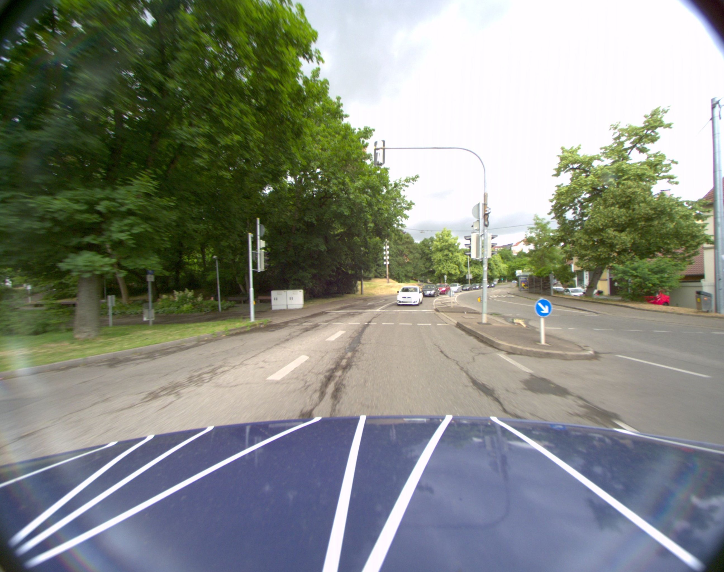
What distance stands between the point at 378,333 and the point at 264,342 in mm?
3726

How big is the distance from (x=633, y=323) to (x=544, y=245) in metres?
19.6

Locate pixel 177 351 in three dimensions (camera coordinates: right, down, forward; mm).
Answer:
(-5556, 1865, 7592)

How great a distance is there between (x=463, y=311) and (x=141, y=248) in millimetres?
14471

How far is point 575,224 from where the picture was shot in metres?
21.8

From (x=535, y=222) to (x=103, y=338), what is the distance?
116ft

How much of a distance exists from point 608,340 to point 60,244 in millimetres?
16270

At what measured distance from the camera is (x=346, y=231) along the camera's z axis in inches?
1035

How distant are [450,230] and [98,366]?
6746cm

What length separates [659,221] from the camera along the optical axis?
43.8 feet

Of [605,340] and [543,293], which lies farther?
[543,293]

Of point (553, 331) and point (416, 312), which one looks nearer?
point (553, 331)

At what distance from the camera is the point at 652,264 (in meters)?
13.3

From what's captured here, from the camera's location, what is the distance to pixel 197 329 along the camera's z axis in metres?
10.7

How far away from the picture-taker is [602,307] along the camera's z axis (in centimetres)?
1437

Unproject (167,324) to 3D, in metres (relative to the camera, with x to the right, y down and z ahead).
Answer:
(-10.84, 1.96, 14.09)

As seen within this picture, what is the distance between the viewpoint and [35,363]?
21.4ft

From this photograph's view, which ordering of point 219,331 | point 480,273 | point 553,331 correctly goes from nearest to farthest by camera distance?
point 553,331 → point 219,331 → point 480,273

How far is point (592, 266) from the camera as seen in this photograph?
51.1 feet

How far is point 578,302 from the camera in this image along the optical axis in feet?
57.6

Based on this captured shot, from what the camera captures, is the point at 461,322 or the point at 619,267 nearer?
the point at 461,322

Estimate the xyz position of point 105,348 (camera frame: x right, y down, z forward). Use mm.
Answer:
(-8166, 1875, 8037)

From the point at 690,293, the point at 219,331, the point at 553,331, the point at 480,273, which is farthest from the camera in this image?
the point at 480,273
